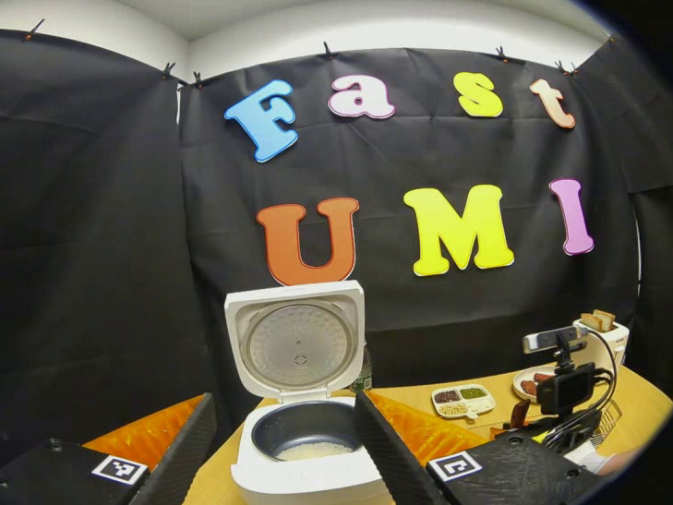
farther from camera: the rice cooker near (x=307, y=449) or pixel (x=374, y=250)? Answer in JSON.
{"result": "pixel (x=374, y=250)"}
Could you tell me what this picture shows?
A gripper with orange fingers faces an open white rice cooker on a wooden table with some food and a toaster, in front of black curtains decorated with colourful letters spelling "Fast UMI".
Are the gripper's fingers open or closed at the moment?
Open
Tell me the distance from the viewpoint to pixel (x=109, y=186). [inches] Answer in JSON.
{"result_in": 23.2}
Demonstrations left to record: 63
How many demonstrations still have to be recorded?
63 demonstrations
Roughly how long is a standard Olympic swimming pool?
50 metres
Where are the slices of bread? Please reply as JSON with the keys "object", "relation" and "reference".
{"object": "slices of bread", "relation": "in", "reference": "white toaster"}
